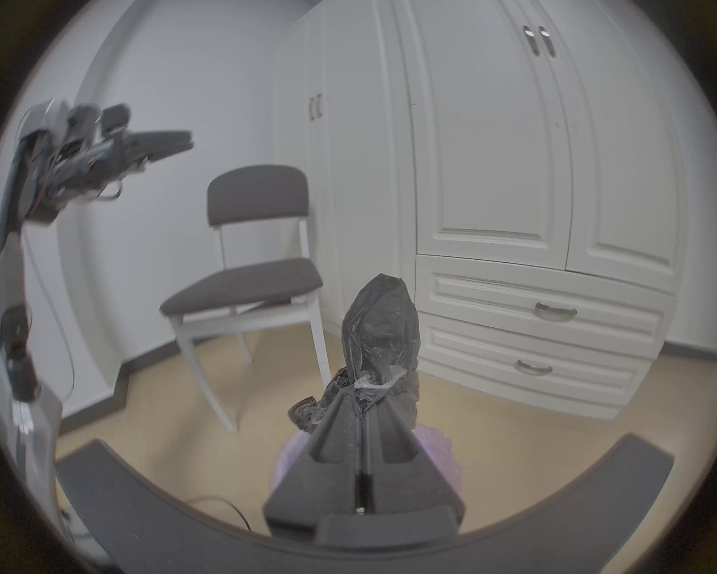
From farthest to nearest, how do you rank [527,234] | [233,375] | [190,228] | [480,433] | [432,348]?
[190,228]
[233,375]
[432,348]
[480,433]
[527,234]

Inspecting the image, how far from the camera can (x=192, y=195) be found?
2.508 feet

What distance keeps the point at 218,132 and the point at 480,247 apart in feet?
4.55

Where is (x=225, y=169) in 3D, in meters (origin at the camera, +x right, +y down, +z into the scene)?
(-0.753, -0.669, 0.857)

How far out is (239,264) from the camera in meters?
1.05

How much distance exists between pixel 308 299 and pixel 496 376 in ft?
1.97

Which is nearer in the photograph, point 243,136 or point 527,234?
point 527,234

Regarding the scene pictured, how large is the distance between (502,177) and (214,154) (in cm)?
130.7

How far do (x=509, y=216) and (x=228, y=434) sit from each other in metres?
0.99

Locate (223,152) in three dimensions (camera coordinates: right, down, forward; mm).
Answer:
(-767, -763, 814)

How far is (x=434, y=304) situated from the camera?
57.0 centimetres

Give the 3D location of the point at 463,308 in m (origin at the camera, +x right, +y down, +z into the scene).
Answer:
(0.301, 0.058, 0.511)

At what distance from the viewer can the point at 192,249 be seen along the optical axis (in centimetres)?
82.7

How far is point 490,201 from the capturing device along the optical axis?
15.43 inches

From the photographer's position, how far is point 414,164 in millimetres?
477

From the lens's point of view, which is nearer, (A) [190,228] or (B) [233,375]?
(B) [233,375]

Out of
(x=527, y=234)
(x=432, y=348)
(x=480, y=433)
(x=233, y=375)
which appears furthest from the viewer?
(x=233, y=375)

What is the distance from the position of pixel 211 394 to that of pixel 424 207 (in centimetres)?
78.3

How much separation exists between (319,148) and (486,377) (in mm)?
1028

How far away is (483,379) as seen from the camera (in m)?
0.53

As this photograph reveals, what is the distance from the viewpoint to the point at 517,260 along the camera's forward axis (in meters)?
0.39

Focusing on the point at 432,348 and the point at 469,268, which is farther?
the point at 432,348

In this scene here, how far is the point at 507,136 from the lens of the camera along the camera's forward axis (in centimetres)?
30.7
